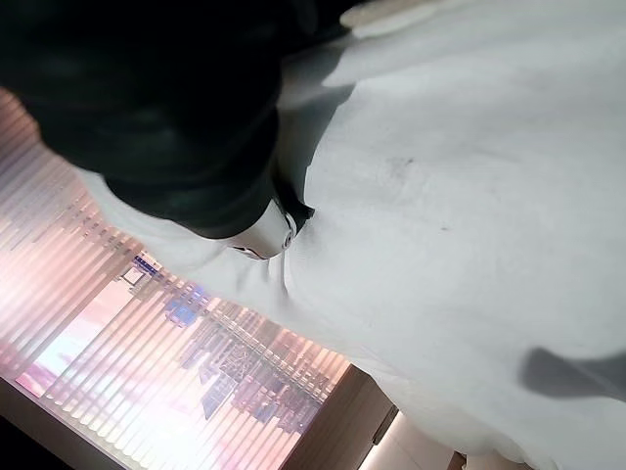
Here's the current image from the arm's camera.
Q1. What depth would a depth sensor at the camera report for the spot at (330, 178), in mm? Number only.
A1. 90

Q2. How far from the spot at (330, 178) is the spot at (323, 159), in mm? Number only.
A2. 6

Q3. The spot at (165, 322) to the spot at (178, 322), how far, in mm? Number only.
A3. 35

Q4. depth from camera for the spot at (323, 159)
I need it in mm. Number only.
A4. 88

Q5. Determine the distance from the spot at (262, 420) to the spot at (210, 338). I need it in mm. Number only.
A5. 301

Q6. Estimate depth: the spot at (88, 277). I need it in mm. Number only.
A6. 864

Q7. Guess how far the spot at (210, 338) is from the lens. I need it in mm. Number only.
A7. 929

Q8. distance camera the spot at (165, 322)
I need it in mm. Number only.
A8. 905

